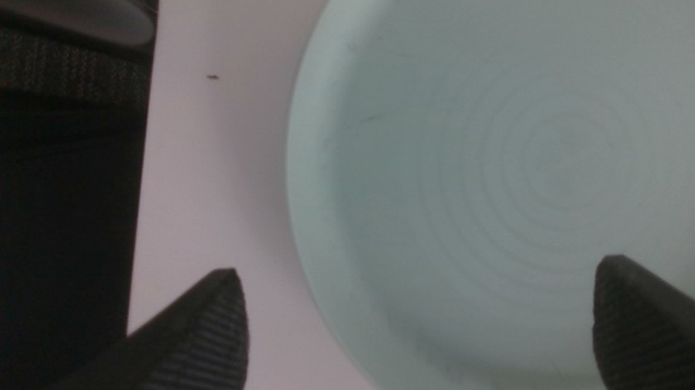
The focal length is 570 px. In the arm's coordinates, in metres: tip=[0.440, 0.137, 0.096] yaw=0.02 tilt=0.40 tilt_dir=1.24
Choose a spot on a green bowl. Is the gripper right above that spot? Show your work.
Green bowl: at (543, 152)
Spot straight below the gripper: (391, 252)
Error right in the image ≈ 0.053 m
Error up in the image ≈ 0.031 m
Image right, in the arm's axes = (cos(yaw), sin(yaw)) = (cos(0.02), sin(0.02)) = (1.000, 0.020)
Image up, in the arm's axes = (-sin(yaw), cos(yaw)) = (-0.020, 1.000)
Move = error right · image right + error up · image up = 0.053 · (1.000, 0.020) + 0.031 · (-0.020, 1.000) = (0.052, 0.032) m
Goal = tip + move = (0.440, 0.137) + (0.052, 0.032) = (0.492, 0.169) m
Distance to move = √(0.052² + 0.032²) = 0.061 m
Lined up (within 0.02 m)? 0.061 ≥ 0.02, so no
